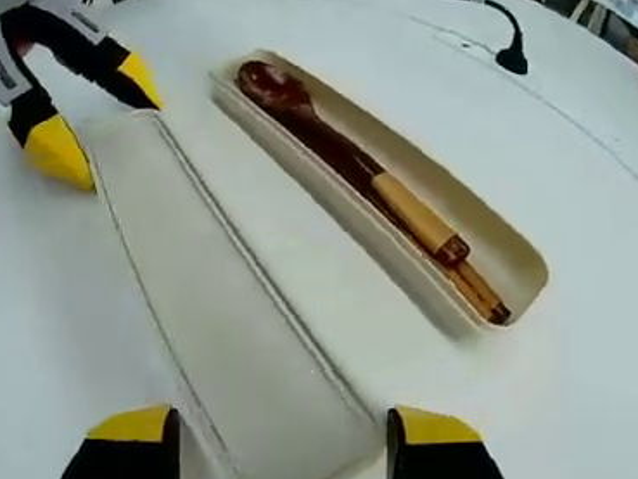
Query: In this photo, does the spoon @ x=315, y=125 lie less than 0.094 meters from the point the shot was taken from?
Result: No.
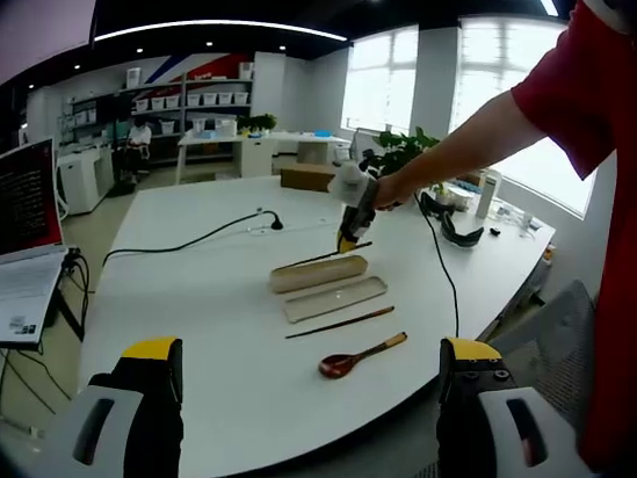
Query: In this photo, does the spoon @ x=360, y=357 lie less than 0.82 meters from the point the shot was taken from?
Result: Yes.
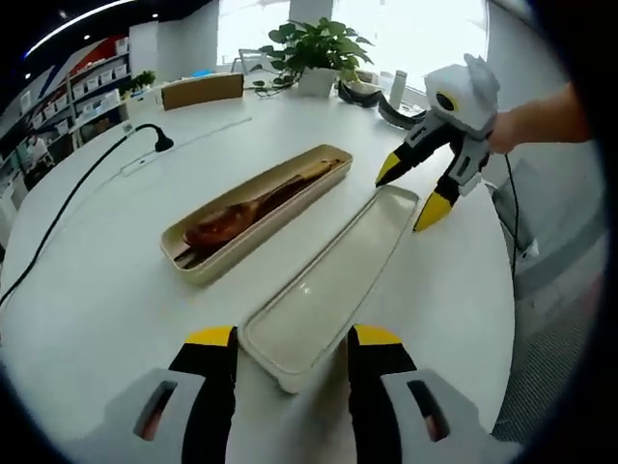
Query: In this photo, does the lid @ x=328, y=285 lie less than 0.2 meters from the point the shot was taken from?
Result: Yes.
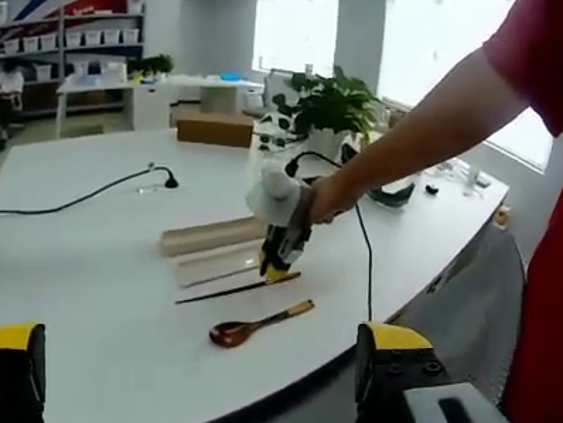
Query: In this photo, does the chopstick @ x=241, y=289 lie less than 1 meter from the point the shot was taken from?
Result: Yes.
